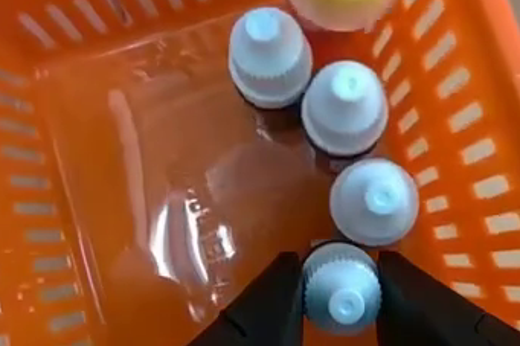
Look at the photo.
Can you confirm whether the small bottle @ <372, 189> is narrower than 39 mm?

Yep

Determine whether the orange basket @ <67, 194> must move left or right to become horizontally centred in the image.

Right

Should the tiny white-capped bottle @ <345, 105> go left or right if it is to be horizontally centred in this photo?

Left

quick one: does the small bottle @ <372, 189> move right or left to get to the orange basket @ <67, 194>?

Left

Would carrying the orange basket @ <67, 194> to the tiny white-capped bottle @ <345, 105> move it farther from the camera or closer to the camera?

Closer

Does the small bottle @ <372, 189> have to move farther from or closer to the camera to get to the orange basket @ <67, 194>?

Farther

